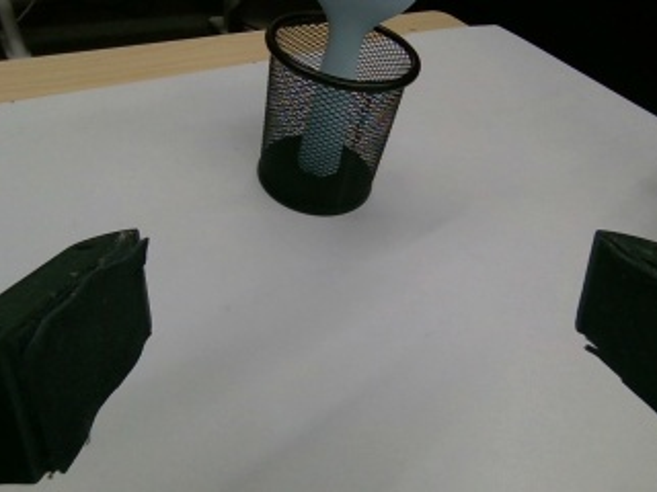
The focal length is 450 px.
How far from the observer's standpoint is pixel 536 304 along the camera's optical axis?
0.28 metres

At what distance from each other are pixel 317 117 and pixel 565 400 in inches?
8.13

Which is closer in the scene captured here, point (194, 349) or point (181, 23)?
point (194, 349)

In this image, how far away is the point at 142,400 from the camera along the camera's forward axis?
7.83 inches

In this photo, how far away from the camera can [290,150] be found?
0.884 feet

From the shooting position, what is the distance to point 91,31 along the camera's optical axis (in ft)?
5.27

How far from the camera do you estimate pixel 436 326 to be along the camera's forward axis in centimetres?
25.7

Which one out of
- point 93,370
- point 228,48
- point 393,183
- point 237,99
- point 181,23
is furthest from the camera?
point 181,23

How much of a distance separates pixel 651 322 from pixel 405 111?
1.199ft

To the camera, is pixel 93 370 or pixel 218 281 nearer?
pixel 93 370

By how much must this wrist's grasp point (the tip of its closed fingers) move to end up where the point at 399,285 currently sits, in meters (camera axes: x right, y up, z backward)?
(0.032, -0.022, -0.160)

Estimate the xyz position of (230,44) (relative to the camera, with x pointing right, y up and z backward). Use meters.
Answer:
(-0.105, 0.218, -0.480)

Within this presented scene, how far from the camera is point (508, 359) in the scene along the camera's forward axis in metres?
0.25

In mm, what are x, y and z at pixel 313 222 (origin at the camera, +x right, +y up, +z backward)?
(-10, 16, -294)

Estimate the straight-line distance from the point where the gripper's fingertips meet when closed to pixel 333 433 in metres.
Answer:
0.13

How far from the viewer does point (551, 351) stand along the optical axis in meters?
0.26

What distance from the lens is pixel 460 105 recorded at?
1.442ft

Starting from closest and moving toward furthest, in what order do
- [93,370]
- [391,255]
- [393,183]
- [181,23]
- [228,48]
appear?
1. [93,370]
2. [391,255]
3. [393,183]
4. [228,48]
5. [181,23]

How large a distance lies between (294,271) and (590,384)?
181 mm

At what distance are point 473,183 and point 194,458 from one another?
0.919 ft

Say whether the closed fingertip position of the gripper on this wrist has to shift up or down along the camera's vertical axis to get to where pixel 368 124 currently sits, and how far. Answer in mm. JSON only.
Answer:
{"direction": "up", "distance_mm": 71}

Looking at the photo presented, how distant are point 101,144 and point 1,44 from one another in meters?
1.56

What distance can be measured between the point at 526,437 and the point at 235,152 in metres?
0.26

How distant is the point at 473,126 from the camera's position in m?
0.42

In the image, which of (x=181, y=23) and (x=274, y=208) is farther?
(x=181, y=23)

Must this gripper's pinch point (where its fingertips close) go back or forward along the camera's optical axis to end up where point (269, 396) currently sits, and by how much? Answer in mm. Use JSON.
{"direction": "forward", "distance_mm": 100}

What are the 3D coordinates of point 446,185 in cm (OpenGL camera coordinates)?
(9.3, 4.8, -34.9)
